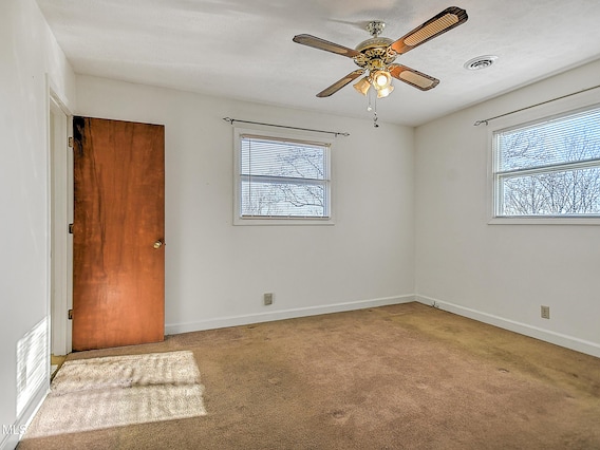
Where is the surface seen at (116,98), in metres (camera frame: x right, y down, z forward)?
(-1.79, -1.24, 3.46)

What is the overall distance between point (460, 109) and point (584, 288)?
2389mm

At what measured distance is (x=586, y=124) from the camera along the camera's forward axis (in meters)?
3.02

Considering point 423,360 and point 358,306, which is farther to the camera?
point 358,306

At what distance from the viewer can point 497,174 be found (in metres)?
3.83

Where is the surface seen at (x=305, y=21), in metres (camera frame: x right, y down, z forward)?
(0.04, -1.39, 2.38)

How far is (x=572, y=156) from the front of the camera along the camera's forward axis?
3.14 metres

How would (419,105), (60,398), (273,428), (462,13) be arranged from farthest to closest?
(419,105), (60,398), (273,428), (462,13)

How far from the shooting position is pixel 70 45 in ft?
9.14

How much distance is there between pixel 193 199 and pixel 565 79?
379 centimetres

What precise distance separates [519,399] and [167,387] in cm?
237

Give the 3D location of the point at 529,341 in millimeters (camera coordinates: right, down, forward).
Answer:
(2216, 1125, 3279)

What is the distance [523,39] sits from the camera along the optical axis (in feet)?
8.41

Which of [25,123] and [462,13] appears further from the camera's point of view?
[25,123]

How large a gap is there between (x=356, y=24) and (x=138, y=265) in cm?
277

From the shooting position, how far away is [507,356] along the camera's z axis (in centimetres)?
294

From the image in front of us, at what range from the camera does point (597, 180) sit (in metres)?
2.95

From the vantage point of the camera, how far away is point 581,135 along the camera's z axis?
306 cm

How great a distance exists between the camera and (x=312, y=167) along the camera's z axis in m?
4.36

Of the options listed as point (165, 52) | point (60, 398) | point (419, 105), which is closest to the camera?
point (60, 398)

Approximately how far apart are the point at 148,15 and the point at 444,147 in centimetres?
364

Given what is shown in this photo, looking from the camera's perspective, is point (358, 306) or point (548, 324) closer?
point (548, 324)

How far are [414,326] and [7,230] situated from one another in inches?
141
